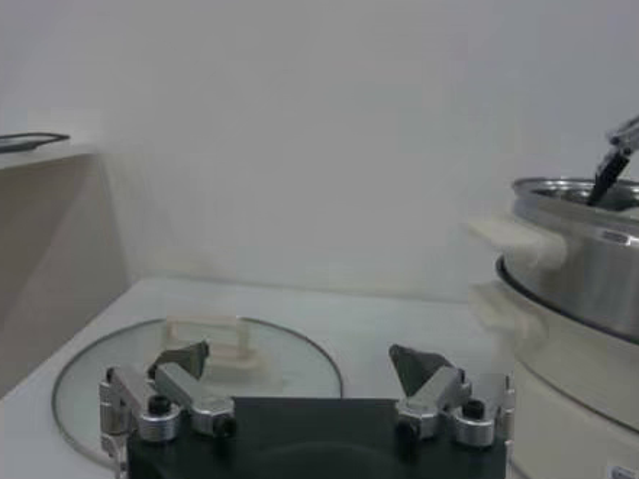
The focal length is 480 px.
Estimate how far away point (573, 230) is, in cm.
30.5
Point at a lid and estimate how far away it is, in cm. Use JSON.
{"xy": [258, 372], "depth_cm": 50.1}
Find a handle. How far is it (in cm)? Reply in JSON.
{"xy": [529, 245], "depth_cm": 31.4}
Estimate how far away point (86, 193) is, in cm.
74.7
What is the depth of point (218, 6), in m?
0.662
